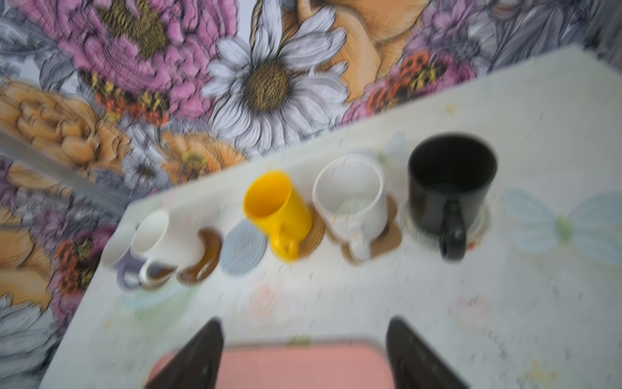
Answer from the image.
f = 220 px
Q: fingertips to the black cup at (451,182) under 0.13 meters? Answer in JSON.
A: {"value": false}
